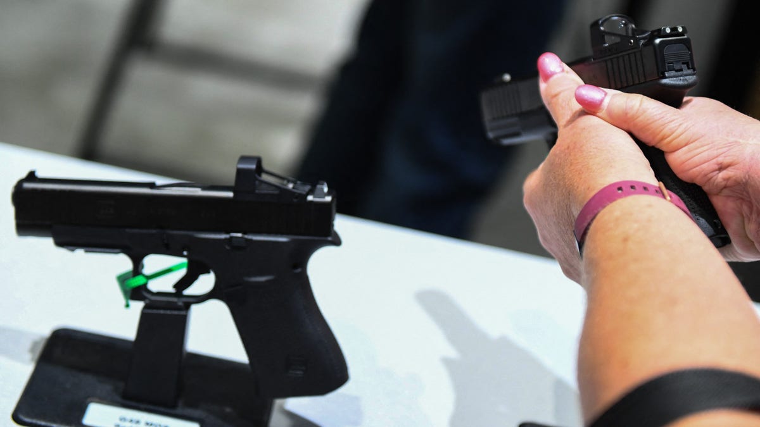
The estimated distance from the pink watch strap seen at x=619, y=195 to the black pistol seen at x=218, y=243 is 9.0 inches.
The physical length of the black pistol seen at x=218, y=243 comes to roughly 8.2 inches.
